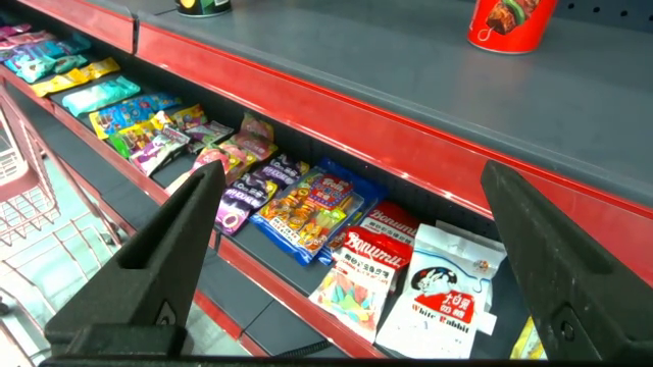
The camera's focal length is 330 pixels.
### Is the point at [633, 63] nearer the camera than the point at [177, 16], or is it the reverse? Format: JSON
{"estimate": "point at [633, 63]"}

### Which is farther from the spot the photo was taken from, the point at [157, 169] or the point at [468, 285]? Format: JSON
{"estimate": "point at [157, 169]"}

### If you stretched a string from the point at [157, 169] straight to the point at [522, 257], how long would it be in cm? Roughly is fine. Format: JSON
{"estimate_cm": 88}

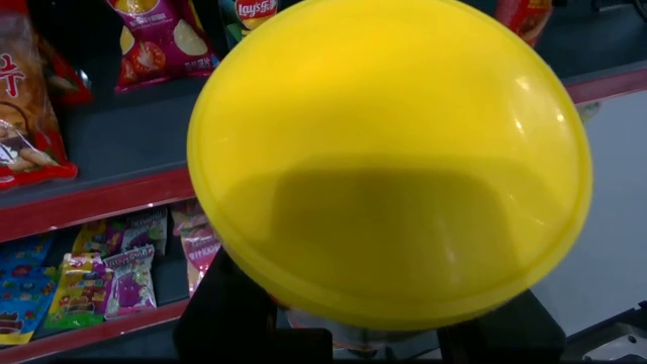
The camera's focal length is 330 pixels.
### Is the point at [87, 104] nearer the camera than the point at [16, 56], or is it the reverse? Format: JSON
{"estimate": "point at [16, 56]"}

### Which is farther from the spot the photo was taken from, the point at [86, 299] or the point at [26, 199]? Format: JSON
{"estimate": "point at [86, 299]"}

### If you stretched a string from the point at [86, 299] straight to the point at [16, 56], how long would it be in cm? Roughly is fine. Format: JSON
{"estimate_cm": 52}

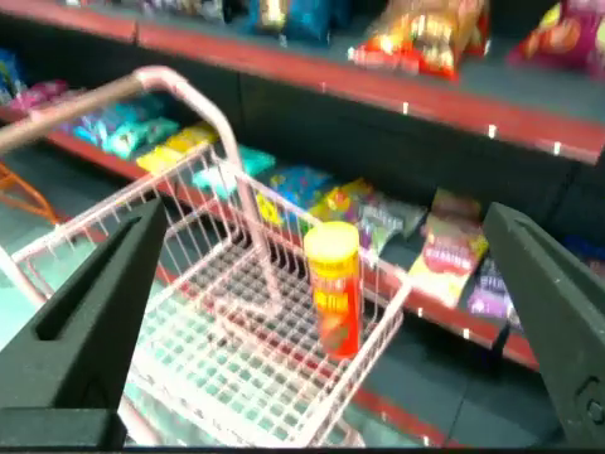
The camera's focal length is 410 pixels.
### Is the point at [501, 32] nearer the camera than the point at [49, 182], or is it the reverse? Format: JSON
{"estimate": "point at [501, 32]"}

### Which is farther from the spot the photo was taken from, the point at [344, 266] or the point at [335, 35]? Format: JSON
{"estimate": "point at [335, 35]"}

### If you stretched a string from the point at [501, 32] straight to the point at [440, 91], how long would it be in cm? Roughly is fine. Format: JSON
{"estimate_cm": 30}

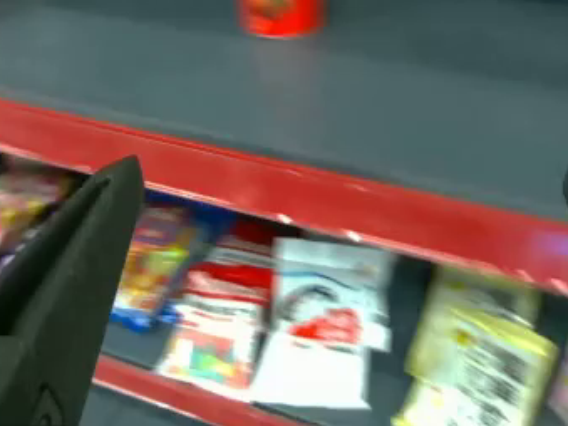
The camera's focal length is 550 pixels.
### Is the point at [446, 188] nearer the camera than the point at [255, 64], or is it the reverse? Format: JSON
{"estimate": "point at [446, 188]"}

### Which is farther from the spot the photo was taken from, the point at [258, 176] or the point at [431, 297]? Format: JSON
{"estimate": "point at [431, 297]"}

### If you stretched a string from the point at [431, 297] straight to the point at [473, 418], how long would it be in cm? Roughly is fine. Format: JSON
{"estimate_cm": 17}

